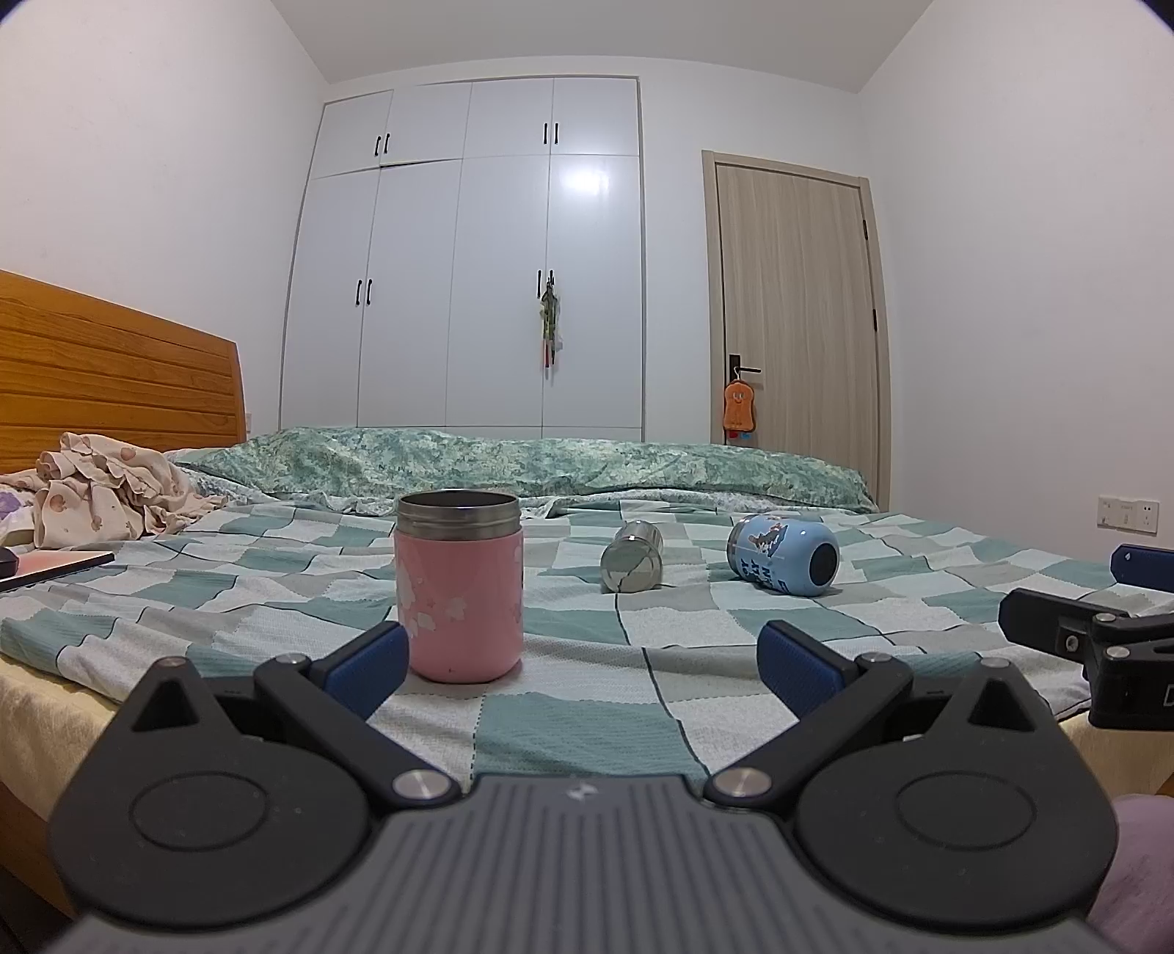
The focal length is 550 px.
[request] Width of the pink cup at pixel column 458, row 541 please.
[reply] 7.6 centimeters
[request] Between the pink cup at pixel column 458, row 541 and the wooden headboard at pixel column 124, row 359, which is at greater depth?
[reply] the wooden headboard
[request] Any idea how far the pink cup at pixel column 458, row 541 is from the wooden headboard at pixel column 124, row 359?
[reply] 162.8 centimeters
